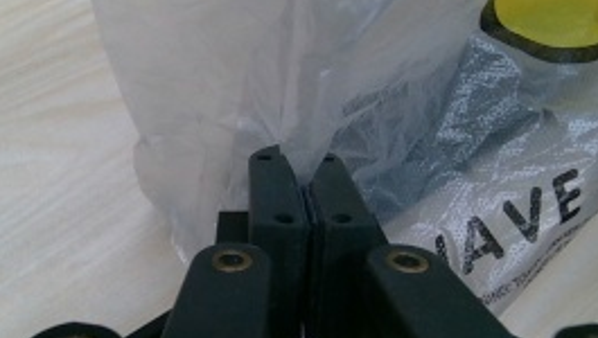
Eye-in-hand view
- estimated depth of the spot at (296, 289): 3in
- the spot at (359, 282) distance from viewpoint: 3in
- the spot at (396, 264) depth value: 3in
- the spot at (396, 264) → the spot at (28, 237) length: 6in
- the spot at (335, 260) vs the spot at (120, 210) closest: The spot at (335, 260)
